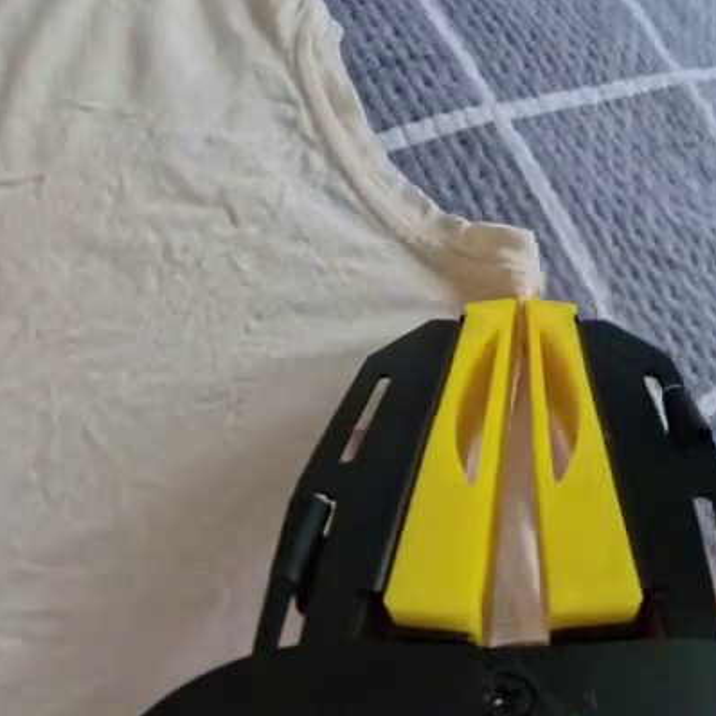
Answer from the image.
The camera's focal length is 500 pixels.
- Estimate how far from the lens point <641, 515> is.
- 2.5 inches
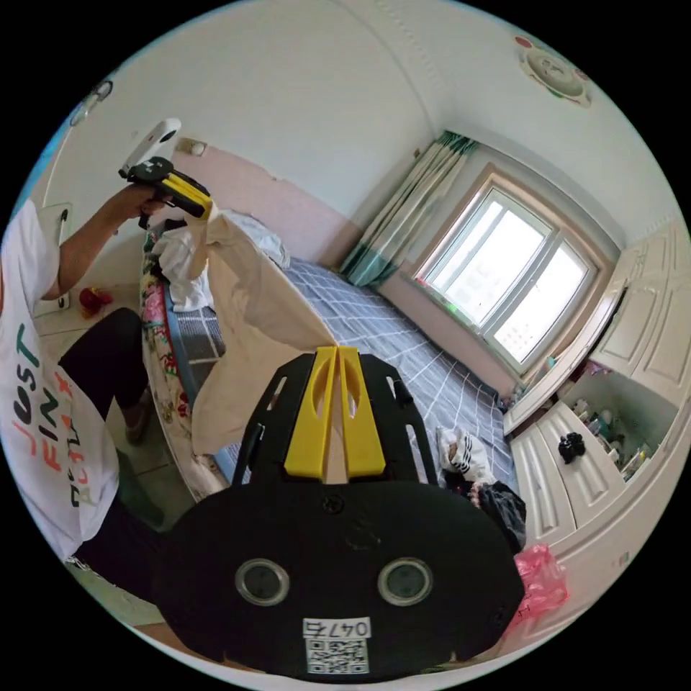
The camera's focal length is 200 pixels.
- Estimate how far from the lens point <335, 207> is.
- 63.5 inches
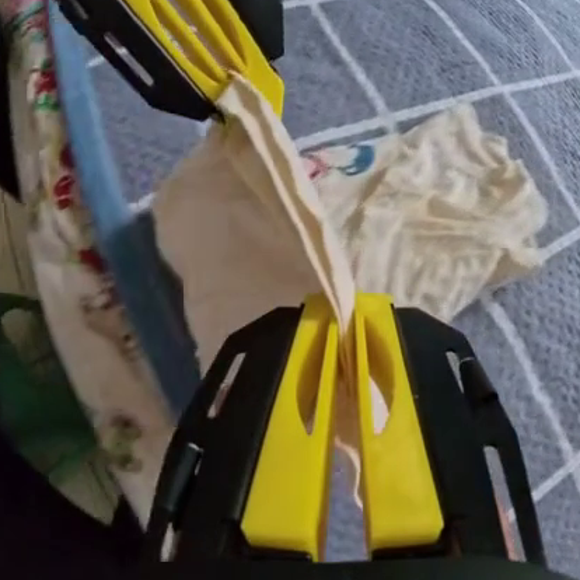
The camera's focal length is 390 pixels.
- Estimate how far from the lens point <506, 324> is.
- 12.2 inches
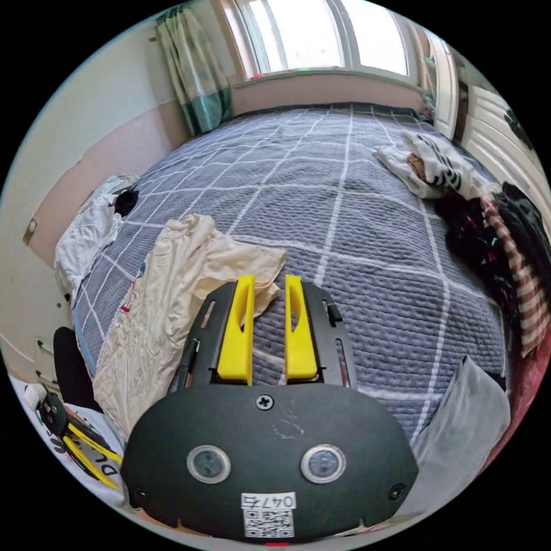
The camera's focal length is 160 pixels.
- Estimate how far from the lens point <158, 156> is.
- 41.1 inches
